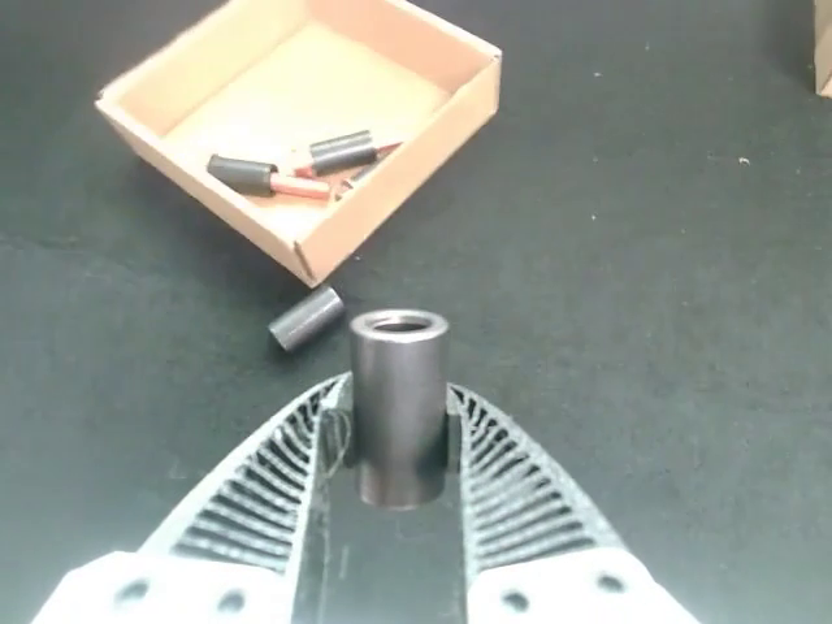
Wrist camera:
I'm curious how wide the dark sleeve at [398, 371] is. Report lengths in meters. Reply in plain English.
The real width of the dark sleeve at [398, 371] is roughly 0.018 m.
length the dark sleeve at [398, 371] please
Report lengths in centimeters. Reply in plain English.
In real life, the dark sleeve at [398, 371] is about 4.0 cm long.
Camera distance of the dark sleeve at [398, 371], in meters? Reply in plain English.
From the lens, the dark sleeve at [398, 371] is about 0.110 m away.
